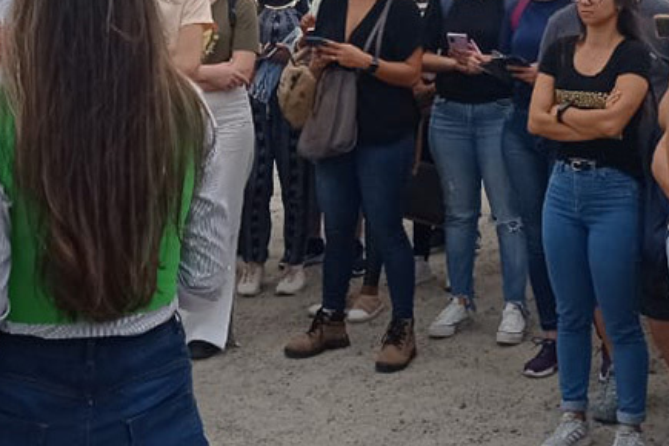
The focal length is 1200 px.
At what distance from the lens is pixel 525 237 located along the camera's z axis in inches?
223

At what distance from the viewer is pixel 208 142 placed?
2.22 meters

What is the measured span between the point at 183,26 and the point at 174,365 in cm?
289

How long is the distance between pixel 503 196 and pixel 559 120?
1.25m

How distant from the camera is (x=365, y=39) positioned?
5500mm

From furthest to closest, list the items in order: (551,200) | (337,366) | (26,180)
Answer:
(337,366), (551,200), (26,180)

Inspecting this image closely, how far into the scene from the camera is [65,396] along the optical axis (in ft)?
6.81

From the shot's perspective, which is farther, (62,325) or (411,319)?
(411,319)

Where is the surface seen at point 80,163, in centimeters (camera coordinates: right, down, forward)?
(-43, -10, 199)

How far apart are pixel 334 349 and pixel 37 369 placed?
378cm

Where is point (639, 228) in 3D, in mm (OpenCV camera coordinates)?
(1075, 14, 4388)

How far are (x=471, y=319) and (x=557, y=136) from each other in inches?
73.5

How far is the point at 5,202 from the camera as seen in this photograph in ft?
6.61

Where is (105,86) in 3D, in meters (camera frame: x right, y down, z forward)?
(-0.39, -0.23, 2.02)

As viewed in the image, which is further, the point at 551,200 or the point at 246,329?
the point at 246,329

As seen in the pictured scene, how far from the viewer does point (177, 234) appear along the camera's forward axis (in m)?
2.21

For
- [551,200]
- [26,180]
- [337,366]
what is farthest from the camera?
[337,366]

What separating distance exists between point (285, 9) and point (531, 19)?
4.83 ft

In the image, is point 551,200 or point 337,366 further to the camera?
point 337,366

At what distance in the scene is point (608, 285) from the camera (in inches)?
173

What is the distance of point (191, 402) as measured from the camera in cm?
226

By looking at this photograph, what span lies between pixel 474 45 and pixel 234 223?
129 inches

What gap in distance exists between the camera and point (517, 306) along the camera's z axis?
5933mm
